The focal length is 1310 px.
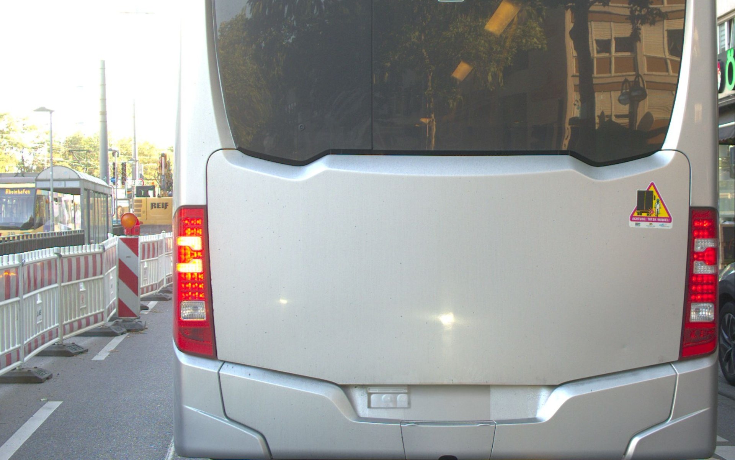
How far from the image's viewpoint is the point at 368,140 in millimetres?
5808

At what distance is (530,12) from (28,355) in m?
7.10

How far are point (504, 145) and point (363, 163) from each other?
28.3 inches

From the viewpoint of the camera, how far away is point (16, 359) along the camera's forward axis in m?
11.1

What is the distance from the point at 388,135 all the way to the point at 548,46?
81 cm

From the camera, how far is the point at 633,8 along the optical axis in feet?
18.9

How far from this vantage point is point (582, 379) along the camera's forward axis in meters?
5.79

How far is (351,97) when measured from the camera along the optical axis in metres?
5.77

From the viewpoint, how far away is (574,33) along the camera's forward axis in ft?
18.9

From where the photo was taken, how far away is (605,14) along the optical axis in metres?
5.80

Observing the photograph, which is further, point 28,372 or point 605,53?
point 28,372

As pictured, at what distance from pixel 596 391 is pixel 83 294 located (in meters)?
9.54

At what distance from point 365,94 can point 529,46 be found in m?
0.75

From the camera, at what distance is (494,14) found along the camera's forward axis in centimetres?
571

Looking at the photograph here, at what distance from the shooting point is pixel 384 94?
576 centimetres

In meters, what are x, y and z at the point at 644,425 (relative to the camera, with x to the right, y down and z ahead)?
(1.24, 0.88, 5.81)

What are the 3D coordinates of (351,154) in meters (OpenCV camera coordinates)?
(-0.06, -0.31, 5.78)

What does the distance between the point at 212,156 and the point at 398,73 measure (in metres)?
0.90

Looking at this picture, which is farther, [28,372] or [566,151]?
[28,372]

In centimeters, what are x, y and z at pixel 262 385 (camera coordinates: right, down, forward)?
(-46, 71, 582)
